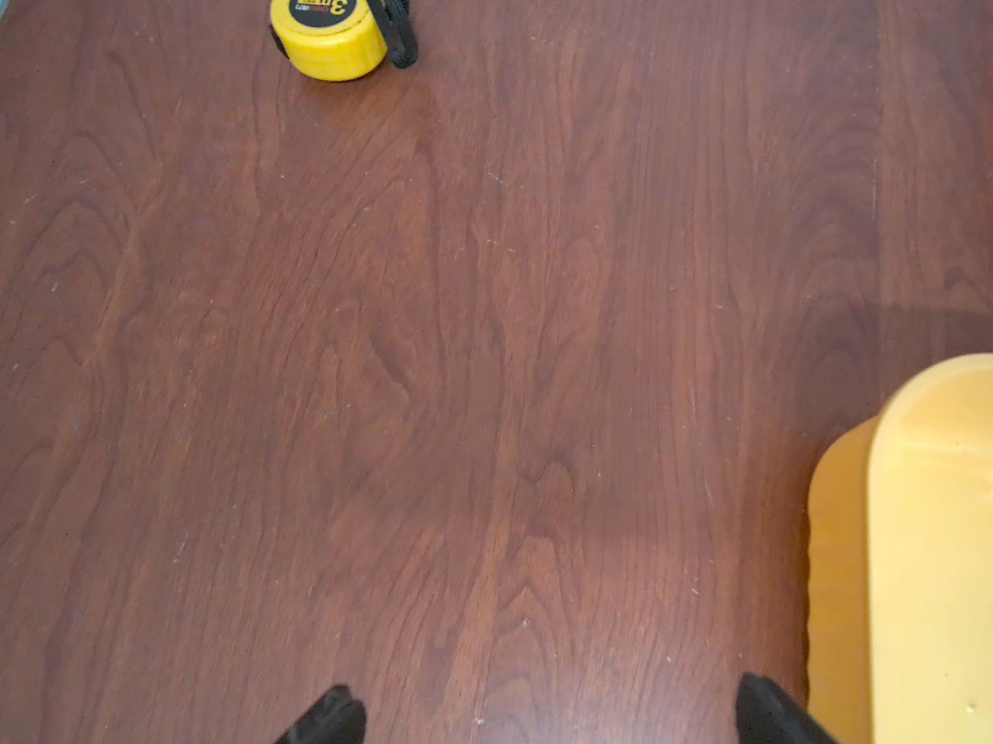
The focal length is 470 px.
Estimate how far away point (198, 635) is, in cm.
21.0
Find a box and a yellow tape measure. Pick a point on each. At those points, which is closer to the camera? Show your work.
Box: at (982, 507), depth ≈ 22.0 cm
Yellow tape measure: at (329, 36), depth ≈ 24.7 cm
Compare the depths: 22.0 < 24.7
Closer to the camera: box
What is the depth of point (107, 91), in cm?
27.0
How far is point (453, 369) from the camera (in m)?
0.235
